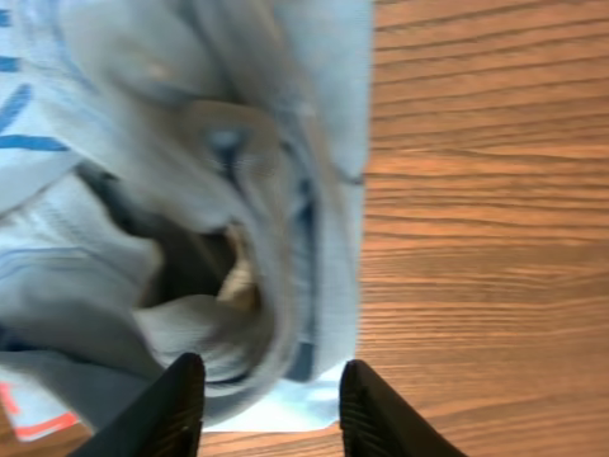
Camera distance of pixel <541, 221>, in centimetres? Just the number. 22.4
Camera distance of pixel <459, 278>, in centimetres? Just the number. 23.3
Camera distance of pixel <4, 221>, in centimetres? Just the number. 15.5
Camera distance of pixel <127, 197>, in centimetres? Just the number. 16.4
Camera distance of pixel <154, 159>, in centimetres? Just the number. 15.8
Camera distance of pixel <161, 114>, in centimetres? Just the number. 15.5
